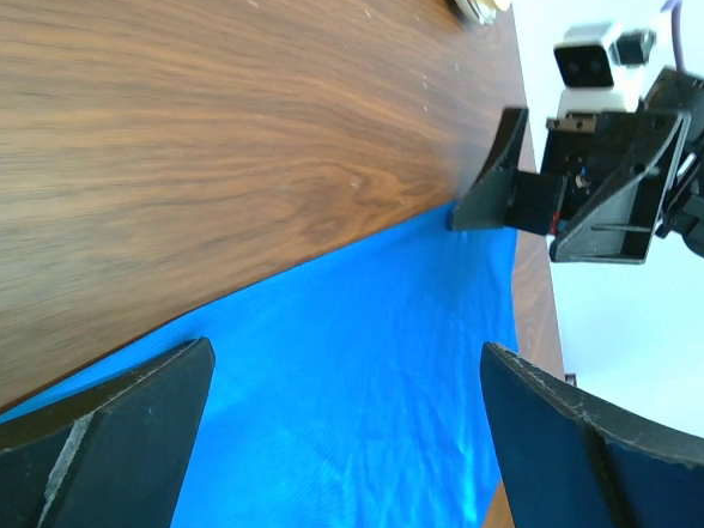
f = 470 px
Now determine: the surface at x=520, y=501 or the surface at x=236, y=184, which is farther from the camera? Tell me briefly. The surface at x=236, y=184 is deeper.
Find the distance between the surface at x=246, y=307 and the camera. (Unit: m) Tell me briefly. Around 0.175m.
The surface at x=190, y=126 is how far from the camera, in m? Tell me briefly. Roughly 0.163m from the viewpoint.
Checking: how far is the surface at x=390, y=351 from my camera right now, in m? Tell me briefly. Roughly 0.262m from the viewpoint.
Is it the surface at x=667, y=377 or the surface at x=575, y=208 that's farther from the camera? Tell me briefly. The surface at x=667, y=377 is the more distant one.
